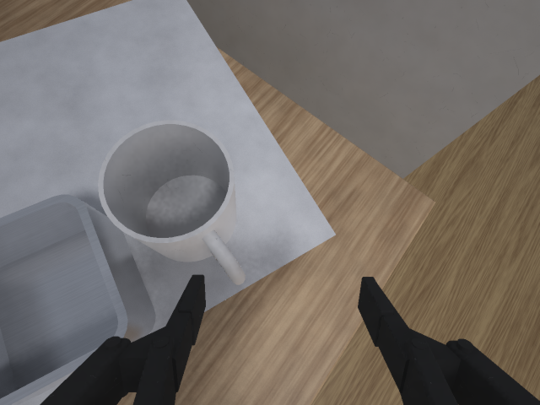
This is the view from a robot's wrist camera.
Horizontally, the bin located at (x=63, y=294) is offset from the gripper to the left.
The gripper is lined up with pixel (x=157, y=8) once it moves 13 cm to the left and 18 cm up.
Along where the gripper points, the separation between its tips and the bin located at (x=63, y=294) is 9 cm.
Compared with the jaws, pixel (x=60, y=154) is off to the left.
